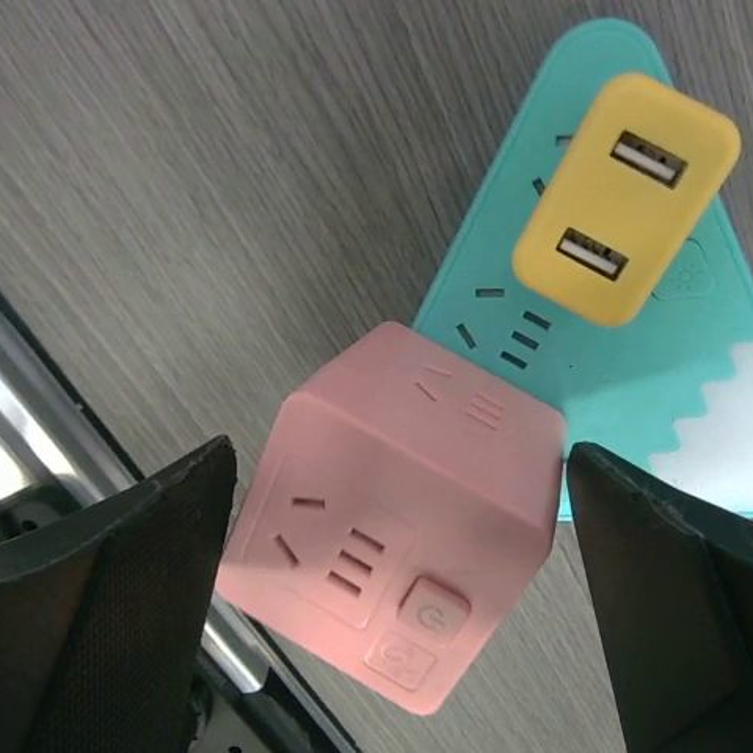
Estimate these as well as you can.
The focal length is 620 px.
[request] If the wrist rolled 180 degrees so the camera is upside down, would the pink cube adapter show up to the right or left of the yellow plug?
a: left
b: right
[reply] b
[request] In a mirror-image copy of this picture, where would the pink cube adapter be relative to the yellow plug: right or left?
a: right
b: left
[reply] a
